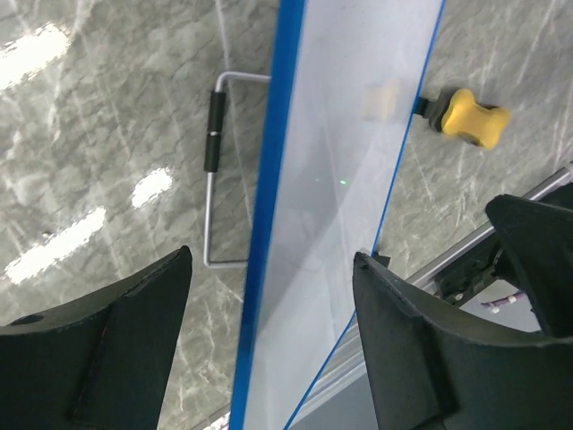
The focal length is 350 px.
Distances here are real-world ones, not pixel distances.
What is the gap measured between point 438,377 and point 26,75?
243mm

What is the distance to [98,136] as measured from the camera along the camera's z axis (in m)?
0.22

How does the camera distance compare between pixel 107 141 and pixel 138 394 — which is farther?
pixel 107 141

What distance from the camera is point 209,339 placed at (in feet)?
1.07

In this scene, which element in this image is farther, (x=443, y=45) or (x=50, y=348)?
(x=443, y=45)

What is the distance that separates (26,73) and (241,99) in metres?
0.12

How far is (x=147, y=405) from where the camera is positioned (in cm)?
10.4

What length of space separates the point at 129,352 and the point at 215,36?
197 mm

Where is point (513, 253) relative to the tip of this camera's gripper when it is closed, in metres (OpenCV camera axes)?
(0.122, 0.001, 0.027)

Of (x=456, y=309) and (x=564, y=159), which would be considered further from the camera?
(x=564, y=159)

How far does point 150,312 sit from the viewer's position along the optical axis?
0.350 ft

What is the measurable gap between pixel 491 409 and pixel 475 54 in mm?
321

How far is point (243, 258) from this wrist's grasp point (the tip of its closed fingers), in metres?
0.16

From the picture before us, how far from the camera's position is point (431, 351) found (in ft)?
0.23

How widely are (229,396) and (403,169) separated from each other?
293 mm

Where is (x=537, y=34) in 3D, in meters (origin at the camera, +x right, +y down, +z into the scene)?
(0.226, -0.163, 0.310)

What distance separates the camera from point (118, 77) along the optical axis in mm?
211

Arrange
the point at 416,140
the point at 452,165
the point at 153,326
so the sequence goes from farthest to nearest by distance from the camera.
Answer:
the point at 452,165 → the point at 416,140 → the point at 153,326

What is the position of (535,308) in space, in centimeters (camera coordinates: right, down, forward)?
(12.0, 4.4, 16.5)

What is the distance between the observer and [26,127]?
0.20 metres

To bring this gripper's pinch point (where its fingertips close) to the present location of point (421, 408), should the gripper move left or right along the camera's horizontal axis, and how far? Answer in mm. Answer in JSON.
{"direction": "right", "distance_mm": 36}

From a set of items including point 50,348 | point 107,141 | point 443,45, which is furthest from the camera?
point 443,45

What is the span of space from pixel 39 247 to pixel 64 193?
0.04 m

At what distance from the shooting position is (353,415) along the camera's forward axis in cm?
47.9

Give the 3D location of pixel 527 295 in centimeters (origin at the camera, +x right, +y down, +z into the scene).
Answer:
(11.9, 3.8, 17.0)

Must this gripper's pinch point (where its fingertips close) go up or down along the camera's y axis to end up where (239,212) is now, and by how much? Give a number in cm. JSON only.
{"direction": "up", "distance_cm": 2.1}

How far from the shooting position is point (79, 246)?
246 millimetres
